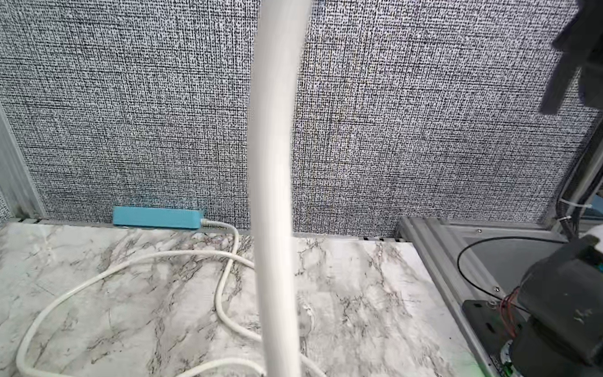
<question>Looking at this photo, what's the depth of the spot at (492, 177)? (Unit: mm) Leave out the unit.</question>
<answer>581</answer>
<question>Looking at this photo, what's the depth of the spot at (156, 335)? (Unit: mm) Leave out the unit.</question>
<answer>311</answer>
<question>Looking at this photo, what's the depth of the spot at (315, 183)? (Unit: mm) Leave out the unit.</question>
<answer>560</answer>
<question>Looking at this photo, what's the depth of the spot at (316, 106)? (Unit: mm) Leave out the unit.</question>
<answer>507</answer>
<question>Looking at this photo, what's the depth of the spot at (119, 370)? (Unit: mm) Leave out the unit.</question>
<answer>272</answer>
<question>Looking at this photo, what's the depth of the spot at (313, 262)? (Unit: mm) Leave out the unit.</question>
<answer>452</answer>
